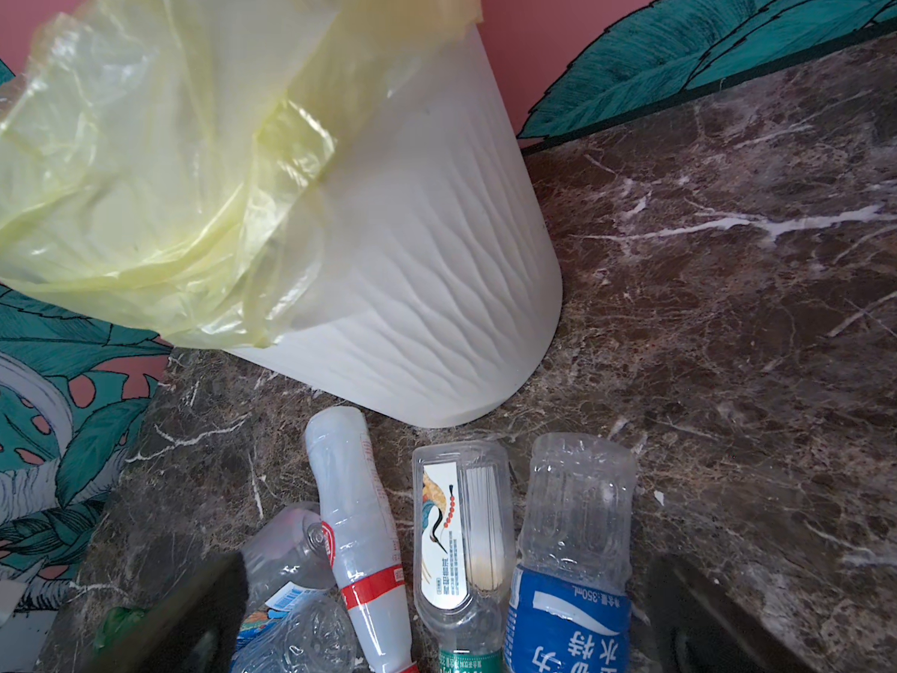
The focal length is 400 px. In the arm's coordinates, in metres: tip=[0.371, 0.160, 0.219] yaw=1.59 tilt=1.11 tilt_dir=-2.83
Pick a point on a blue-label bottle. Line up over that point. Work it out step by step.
Blue-label bottle: pixel (570, 597)
Going straight down, the gripper lands at: (591, 600)
Gap right in the picture ≈ -0.010 m
Gap up in the picture ≈ 0.001 m
Picture right, in the arm's axes = (cos(yaw), sin(yaw)) = (cos(1.59), sin(1.59)) = (-0.019, 1.000)
Picture up, in the arm's axes = (-sin(yaw), cos(yaw)) = (-1.000, -0.019)
Move = gap right * picture right + gap up * picture up = -0.010 * (-0.019, 1.000) + 0.001 * (-1.000, -0.019) = (-0.001, -0.010) m
Target = tip + move = (0.371, 0.160) + (-0.001, -0.010) = (0.370, 0.150) m
Length of the move = sqrt((-0.001)^2 + (-0.010)^2) = 0.010 m
Lined up already (within 0.02 m)? 0.010 < 0.02, so yes
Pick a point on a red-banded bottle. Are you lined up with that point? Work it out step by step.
Red-banded bottle: pixel (364, 534)
Going straight down, the gripper lands at: (591, 600)
Gap right in the picture ≈ -0.157 m
Gap up in the picture ≈ 0.040 m
Picture right, in the arm's axes = (cos(yaw), sin(yaw)) = (cos(1.59), sin(1.59)) = (-0.019, 1.000)
Picture up, in the arm's axes = (-sin(yaw), cos(yaw)) = (-1.000, -0.019)
Move = gap right * picture right + gap up * picture up = -0.157 * (-0.019, 1.000) + 0.040 * (-1.000, -0.019) = (-0.037, -0.158) m
Target = tip + move = (0.371, 0.160) + (-0.037, -0.158) = (0.334, 0.002) m
Length of the move = sqrt((-0.037)^2 + (-0.158)^2) = 0.162 m
Lined up (within 0.02 m)? 0.162 >= 0.02, so no
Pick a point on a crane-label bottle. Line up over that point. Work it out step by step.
Crane-label bottle: pixel (461, 534)
Going straight down, the gripper lands at: (591, 600)
Gap right in the picture ≈ -0.070 m
Gap up in the picture ≈ 0.032 m
Picture right, in the arm's axes = (cos(yaw), sin(yaw)) = (cos(1.59), sin(1.59)) = (-0.019, 1.000)
Picture up, in the arm's axes = (-sin(yaw), cos(yaw)) = (-1.000, -0.019)
Move = gap right * picture right + gap up * picture up = -0.070 * (-0.019, 1.000) + 0.032 * (-1.000, -0.019) = (-0.031, -0.071) m
Target = tip + move = (0.371, 0.160) + (-0.031, -0.071) = (0.340, 0.089) m
Length of the move = sqrt((-0.031)^2 + (-0.071)^2) = 0.077 m
Lined up already (within 0.02 m)? 0.077 >= 0.02, so no
